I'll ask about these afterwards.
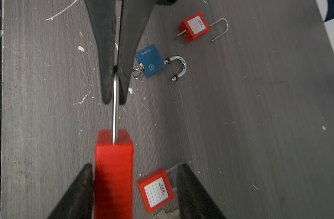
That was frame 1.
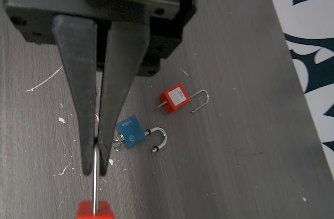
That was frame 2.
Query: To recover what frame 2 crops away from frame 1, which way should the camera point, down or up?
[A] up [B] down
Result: B
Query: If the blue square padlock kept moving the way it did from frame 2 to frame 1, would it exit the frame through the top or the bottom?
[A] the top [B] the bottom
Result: A
